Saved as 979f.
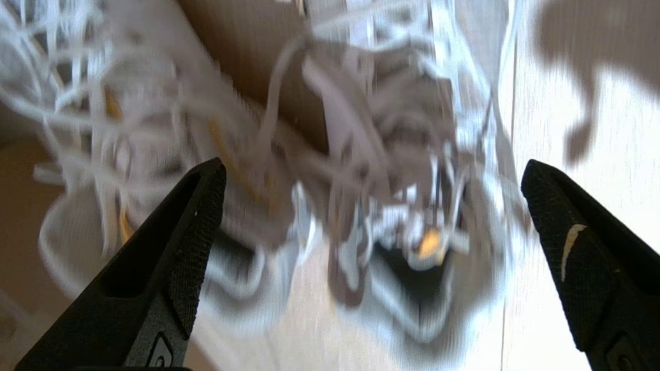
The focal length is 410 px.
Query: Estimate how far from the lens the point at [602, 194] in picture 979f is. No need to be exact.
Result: About 263 mm.
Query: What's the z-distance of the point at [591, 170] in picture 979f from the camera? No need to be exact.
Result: About 258 mm.
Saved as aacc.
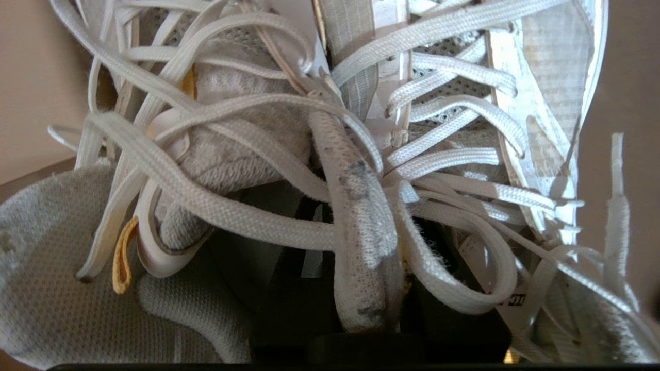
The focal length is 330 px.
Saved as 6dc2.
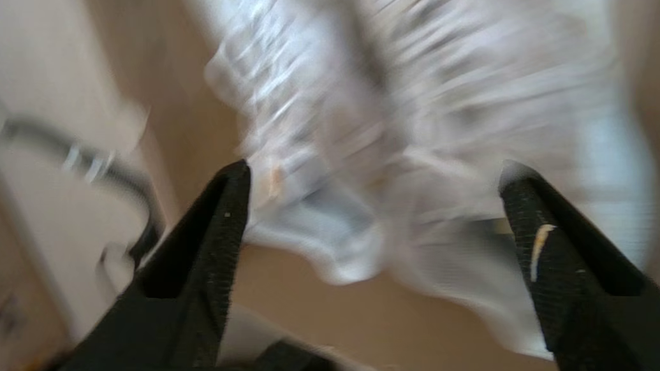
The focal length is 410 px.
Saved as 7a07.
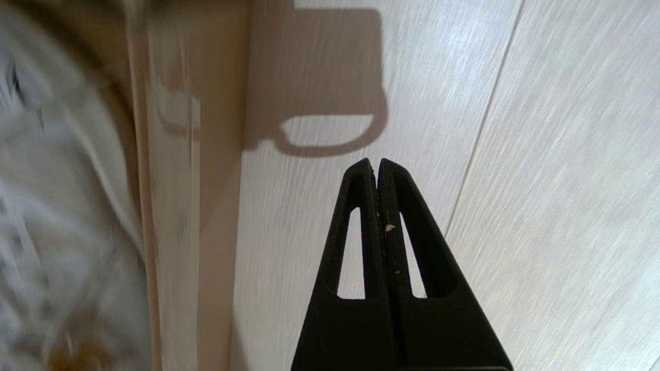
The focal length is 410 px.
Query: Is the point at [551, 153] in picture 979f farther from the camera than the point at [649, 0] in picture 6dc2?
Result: Yep.
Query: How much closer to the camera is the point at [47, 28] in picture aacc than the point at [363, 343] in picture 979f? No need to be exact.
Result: 162 mm.
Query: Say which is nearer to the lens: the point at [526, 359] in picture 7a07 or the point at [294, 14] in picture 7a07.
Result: The point at [294, 14] in picture 7a07.
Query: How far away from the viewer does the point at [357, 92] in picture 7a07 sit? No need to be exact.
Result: About 237 mm.
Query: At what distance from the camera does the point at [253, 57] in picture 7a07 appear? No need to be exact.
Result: About 229 mm.
